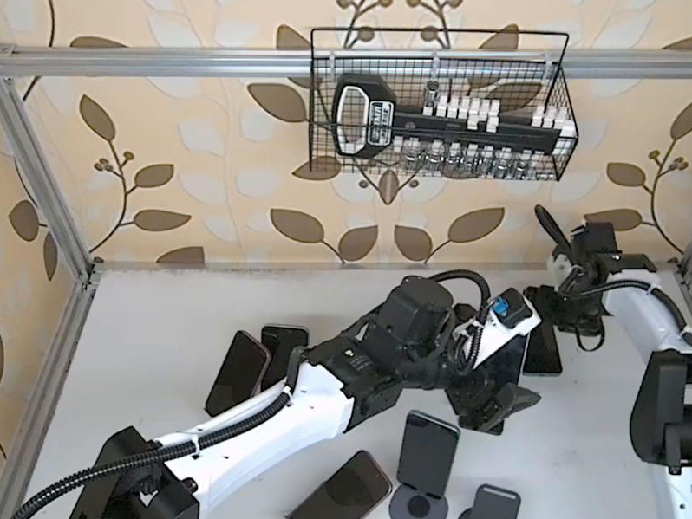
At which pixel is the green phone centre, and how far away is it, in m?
(433, 444), 0.794 m
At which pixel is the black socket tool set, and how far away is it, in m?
(368, 121), 0.862 m
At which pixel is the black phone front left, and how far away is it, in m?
(328, 513), 0.854 m
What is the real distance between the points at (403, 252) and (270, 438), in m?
0.784
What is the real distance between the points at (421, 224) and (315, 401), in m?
0.708
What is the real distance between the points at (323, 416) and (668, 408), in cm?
38.0
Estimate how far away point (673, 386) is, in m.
0.675
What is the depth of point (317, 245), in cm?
123.6
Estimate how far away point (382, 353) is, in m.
0.641
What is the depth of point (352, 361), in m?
0.612
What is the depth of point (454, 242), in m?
1.231
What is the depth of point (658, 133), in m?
1.045
